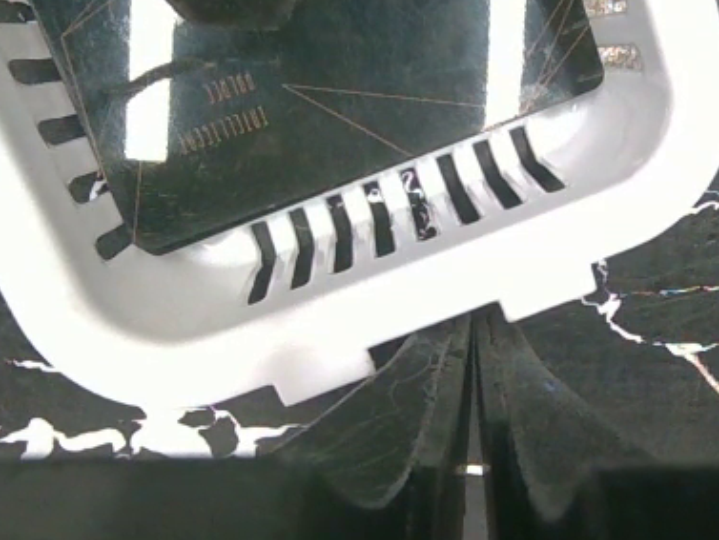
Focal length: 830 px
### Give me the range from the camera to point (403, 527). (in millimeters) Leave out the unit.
59

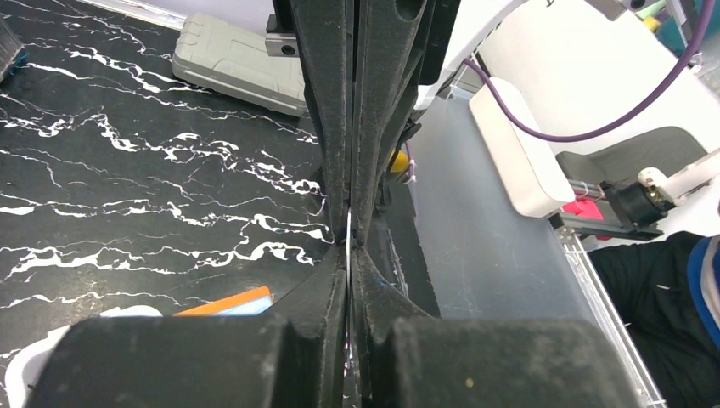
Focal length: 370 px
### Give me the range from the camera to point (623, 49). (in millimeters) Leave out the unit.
2020

